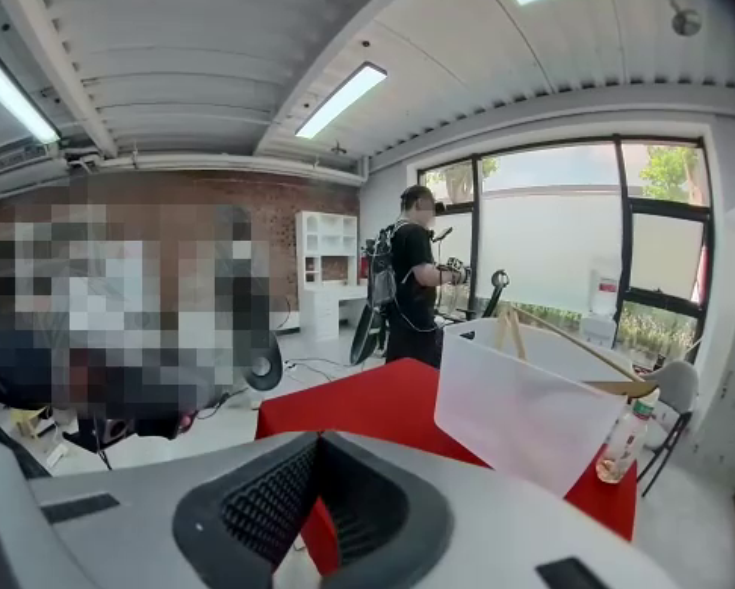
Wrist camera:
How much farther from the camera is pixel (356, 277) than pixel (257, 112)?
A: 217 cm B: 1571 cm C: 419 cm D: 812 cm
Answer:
A
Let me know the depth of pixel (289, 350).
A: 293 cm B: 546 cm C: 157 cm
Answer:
A
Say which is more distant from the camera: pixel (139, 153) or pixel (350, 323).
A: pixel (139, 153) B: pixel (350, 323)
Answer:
B
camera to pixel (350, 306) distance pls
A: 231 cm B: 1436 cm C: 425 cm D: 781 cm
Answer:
C
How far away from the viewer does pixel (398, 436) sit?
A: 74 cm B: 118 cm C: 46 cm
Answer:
C
